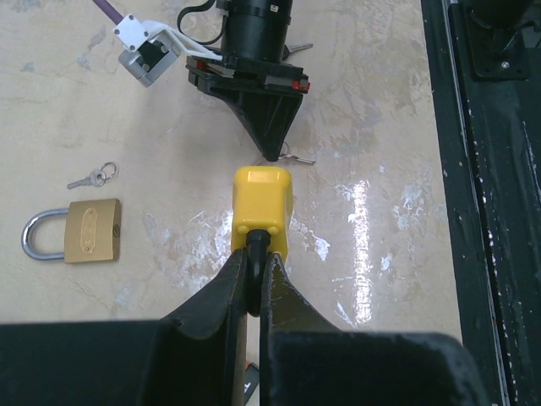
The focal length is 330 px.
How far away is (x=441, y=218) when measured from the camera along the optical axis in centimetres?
36.3

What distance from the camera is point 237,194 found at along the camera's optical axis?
0.483 feet

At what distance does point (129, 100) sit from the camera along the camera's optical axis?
40.8 centimetres

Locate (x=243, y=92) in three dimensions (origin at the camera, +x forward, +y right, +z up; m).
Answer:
(0.292, -0.029, 0.100)

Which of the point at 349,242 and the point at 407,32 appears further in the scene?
the point at 407,32

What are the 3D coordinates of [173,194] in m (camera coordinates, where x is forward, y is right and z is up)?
(0.370, -0.115, 0.013)

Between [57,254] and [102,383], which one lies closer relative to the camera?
[102,383]

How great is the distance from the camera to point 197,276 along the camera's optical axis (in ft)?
1.124

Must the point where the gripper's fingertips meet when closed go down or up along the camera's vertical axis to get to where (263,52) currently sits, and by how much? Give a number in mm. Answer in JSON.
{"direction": "up", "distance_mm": 155}

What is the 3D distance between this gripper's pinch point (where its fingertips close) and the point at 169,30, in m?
0.194

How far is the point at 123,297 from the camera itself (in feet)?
1.100

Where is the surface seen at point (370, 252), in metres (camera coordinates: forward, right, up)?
(0.351, 0.101, -0.050)

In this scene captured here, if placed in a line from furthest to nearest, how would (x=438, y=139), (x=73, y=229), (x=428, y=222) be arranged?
(x=438, y=139)
(x=428, y=222)
(x=73, y=229)

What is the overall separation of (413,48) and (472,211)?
0.754 ft

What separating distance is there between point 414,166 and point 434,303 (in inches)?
6.04

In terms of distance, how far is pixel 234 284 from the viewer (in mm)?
101

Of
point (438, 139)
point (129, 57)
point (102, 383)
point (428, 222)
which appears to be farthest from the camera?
point (438, 139)

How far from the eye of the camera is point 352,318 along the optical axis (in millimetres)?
330

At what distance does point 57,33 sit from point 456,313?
598 mm

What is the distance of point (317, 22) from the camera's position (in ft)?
1.469

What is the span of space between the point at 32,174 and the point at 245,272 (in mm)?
381

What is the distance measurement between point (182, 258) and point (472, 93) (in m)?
0.403

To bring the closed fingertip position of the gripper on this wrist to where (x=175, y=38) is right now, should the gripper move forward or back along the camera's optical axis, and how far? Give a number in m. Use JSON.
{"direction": "forward", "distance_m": 0.100}

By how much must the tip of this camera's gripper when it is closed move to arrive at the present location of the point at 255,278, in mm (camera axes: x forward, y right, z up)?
(-41, 2, 1)

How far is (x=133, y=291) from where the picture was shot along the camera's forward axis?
33.7cm

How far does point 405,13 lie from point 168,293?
47.5cm

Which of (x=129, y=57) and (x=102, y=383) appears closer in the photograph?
(x=102, y=383)
